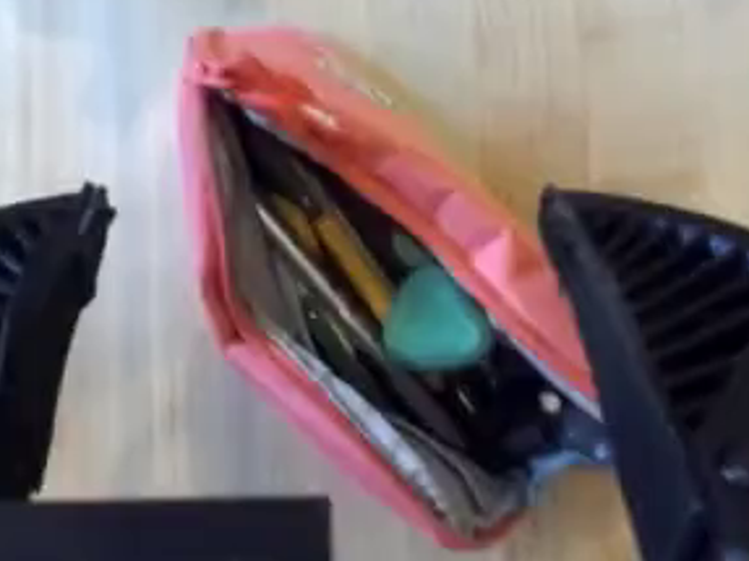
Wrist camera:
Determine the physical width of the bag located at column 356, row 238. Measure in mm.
107 mm.
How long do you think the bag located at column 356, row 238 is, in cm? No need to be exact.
19 cm.
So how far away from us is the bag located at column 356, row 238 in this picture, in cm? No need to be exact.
38 cm.
